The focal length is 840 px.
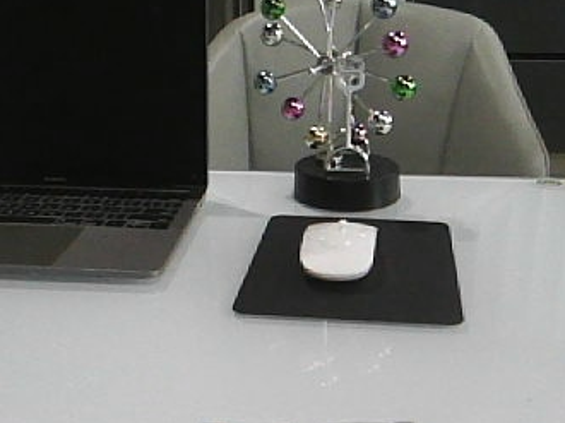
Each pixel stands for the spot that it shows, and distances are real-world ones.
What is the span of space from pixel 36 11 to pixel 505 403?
0.572 m

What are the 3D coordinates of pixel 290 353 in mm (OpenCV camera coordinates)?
(5, 92, 538)

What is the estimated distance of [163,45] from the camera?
0.808 metres

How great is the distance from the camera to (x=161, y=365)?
1.719ft

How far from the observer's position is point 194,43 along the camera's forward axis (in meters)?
0.806

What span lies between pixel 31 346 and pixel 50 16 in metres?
0.382

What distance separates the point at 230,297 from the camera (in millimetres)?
618

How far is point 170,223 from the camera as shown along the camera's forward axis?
0.738m

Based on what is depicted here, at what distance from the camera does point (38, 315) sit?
23.23 inches

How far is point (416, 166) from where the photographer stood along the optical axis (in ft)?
3.461

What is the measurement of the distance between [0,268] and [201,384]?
9.06 inches

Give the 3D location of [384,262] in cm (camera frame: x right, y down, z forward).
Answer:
(8.2, 4.1, 67.7)

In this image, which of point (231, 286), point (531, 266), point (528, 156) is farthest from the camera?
point (528, 156)

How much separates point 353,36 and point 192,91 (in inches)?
13.58

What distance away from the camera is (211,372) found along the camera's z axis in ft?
1.696

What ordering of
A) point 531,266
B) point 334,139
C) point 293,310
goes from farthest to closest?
point 334,139, point 531,266, point 293,310

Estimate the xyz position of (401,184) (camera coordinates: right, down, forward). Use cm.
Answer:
(12.3, -2.8, 87.3)

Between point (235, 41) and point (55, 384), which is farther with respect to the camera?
point (235, 41)

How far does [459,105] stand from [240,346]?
56.9 cm

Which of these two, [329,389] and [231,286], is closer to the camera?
[329,389]

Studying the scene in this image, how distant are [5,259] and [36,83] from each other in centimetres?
23.3

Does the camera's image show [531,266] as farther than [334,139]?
No

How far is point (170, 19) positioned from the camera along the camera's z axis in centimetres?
80.3
